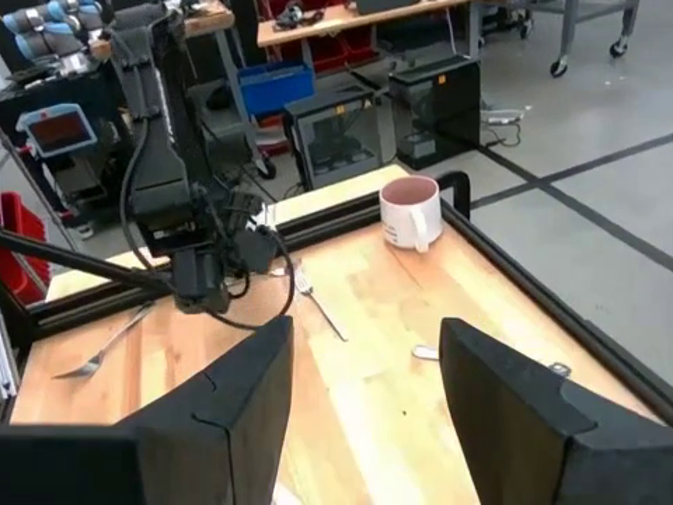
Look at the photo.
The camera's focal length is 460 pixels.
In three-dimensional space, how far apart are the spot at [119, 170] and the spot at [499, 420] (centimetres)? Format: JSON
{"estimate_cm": 301}
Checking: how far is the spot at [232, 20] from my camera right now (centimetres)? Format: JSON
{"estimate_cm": 248}
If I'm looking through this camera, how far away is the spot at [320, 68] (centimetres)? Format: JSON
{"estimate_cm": 349}
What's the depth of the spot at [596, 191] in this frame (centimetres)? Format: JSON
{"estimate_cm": 226}
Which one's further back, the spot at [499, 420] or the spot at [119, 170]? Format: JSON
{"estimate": "spot at [119, 170]"}
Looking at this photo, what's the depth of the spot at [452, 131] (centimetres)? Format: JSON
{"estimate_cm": 271}
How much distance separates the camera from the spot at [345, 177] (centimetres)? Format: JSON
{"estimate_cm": 266}
